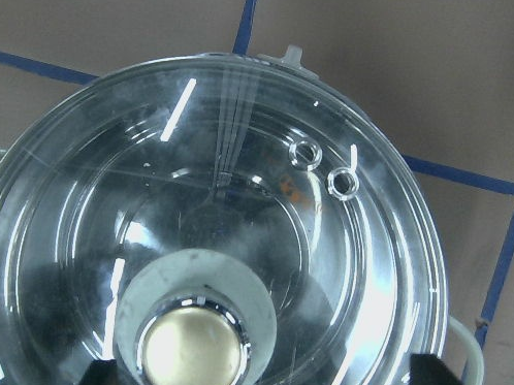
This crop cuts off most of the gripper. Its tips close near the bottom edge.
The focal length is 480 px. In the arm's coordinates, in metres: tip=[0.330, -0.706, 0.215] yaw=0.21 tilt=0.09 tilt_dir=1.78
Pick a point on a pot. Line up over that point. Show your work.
Pot: at (230, 301)
Where the gripper would land: (255, 339)
Gap right in the picture ≈ -0.009 m
Gap up in the picture ≈ 0.016 m
Picture right, in the arm's axes = (cos(yaw), sin(yaw)) = (cos(0.21), sin(0.21)) = (0.978, 0.208)
Picture up, in the arm's axes = (-sin(yaw), cos(yaw)) = (-0.208, 0.978)
Move = gap right × picture right + gap up × picture up = -0.009 × (0.978, 0.208) + 0.016 × (-0.208, 0.978) = (-0.012, 0.014) m
Goal = tip + move = (0.330, -0.706) + (-0.012, 0.014) = (0.318, -0.692) m
Distance to move = √((-0.012)² + 0.014²) = 0.018 m
Lined up before moving (within 0.02 m)? 0.018 < 0.02, so yes
